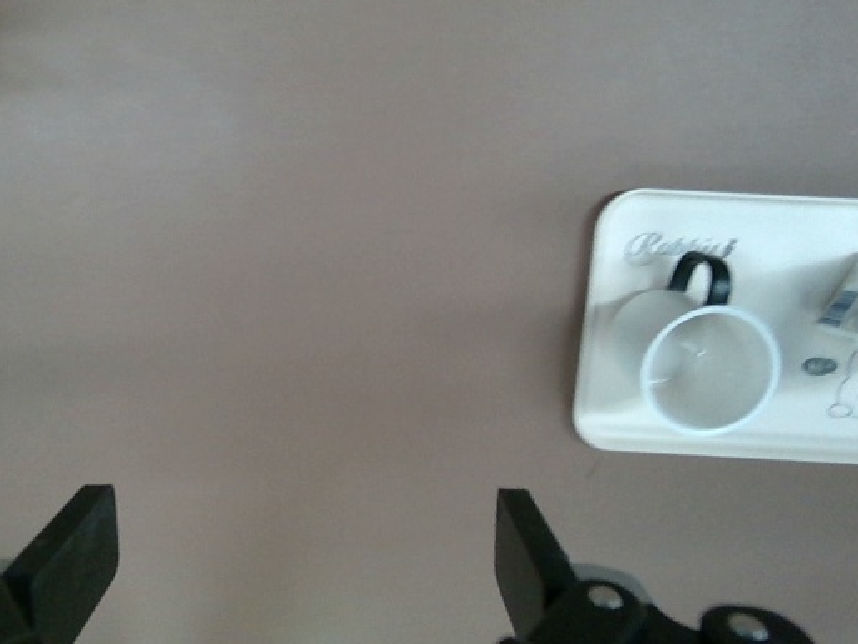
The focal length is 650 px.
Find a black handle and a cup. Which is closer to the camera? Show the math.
Black handle: pixel (719, 292), depth ≈ 45.3 cm
Cup: pixel (704, 361), depth ≈ 53.6 cm
Comparison: 45.3 < 53.6
Closer: black handle
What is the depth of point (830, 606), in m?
0.58
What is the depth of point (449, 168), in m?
0.52
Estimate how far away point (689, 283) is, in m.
0.51
